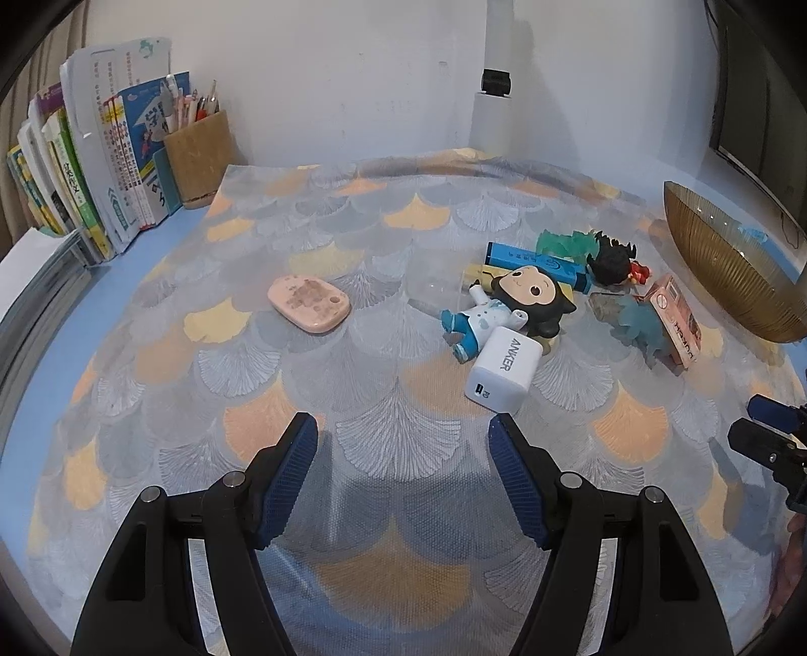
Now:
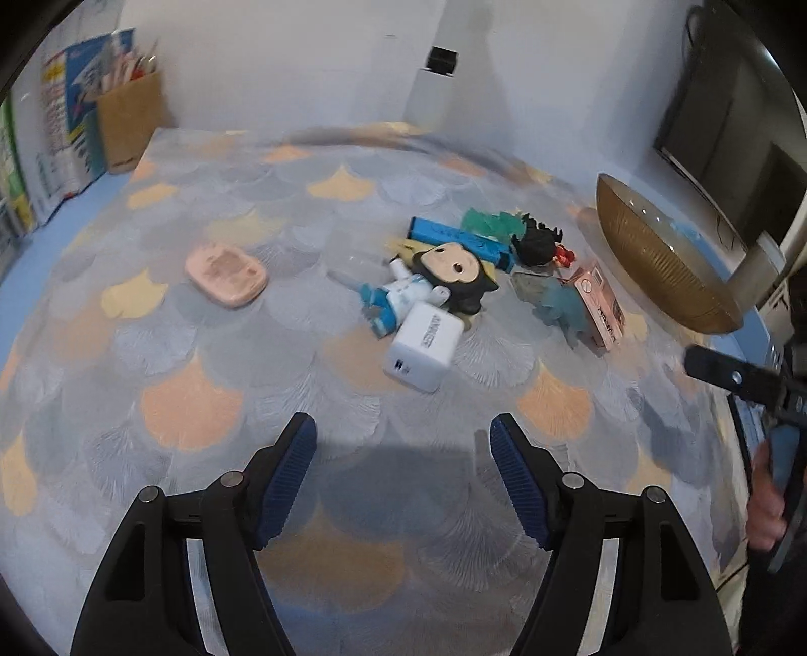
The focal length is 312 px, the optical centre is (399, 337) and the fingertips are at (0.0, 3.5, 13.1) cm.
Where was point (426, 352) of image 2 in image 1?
[506, 375]
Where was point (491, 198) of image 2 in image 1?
[564, 218]
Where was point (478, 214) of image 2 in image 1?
[552, 235]
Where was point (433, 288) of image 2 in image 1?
[511, 312]
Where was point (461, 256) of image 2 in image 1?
[538, 279]
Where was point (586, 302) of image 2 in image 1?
[663, 318]
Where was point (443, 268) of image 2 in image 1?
[521, 292]
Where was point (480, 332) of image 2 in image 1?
[560, 355]
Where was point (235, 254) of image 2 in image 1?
[317, 284]
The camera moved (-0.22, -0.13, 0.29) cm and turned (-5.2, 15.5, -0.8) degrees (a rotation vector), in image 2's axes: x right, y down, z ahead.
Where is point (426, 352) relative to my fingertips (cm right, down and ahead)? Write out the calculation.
Match in image 1: (506, 375)
Lens distortion: too large to triangulate
Estimated depth ≈ 12.7 cm
Right of the camera = (x − centre x) × depth / focal length = (426 − 399) × 12.7 / 312 = 1.1 cm
Down from the camera = (y − centre y) × depth / focal length = (352 − 337) × 12.7 / 312 = 0.6 cm
Offset = (right, down, depth) − fingertips = (1.1, 0.6, 12.7) − (0.0, 3.5, 13.1) = (1.1, -2.9, -0.4) cm
Between the fingers? no
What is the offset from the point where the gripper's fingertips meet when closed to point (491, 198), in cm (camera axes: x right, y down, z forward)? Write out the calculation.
Match in image 1: (564, 218)
Lens distortion: too large to triangulate
Estimated depth ≈ 28.1 cm
Right of the camera ≈ 9.2 cm
Down from the camera ≈ -13.9 cm
Offset = (right, down, depth) − fingertips = (9.2, -13.9, 28.1) − (0.0, 3.5, 13.1) = (9.2, -17.4, 15.0) cm
Between the fingers? no
